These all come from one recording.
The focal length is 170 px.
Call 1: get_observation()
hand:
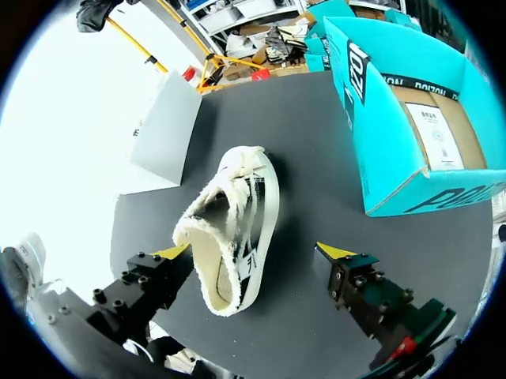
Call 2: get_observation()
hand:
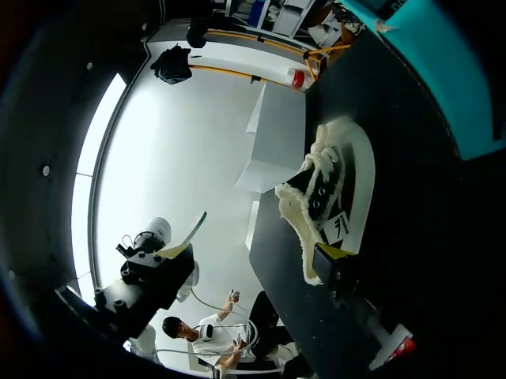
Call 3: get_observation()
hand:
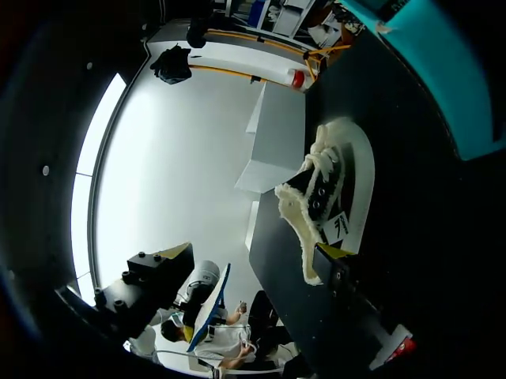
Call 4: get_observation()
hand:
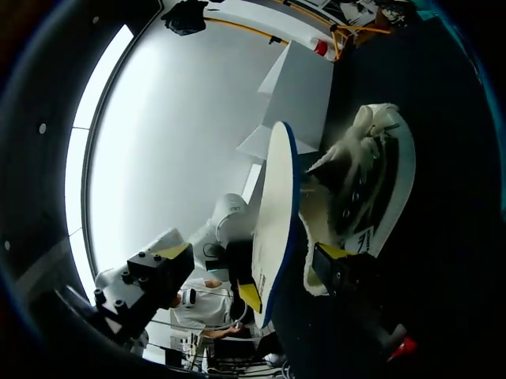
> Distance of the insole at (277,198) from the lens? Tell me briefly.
Approximately 13.8 cm.
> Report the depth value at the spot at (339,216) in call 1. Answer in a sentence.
That's 21.0 cm.
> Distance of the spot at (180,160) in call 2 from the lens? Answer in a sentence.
Its depth is about 152.8 cm.
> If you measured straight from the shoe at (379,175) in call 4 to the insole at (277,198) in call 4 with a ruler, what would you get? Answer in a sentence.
That's roughly 10.7 cm.
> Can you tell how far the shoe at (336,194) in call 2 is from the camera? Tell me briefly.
Looks like 18.7 cm.
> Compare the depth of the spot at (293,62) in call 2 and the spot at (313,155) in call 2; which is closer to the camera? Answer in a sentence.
The closer one is the spot at (313,155) in call 2.
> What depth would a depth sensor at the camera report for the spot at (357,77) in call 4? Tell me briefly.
Maybe 24.6 cm.
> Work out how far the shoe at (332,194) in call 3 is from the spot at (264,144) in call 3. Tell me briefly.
Roughly 25.7 cm in a straight line.
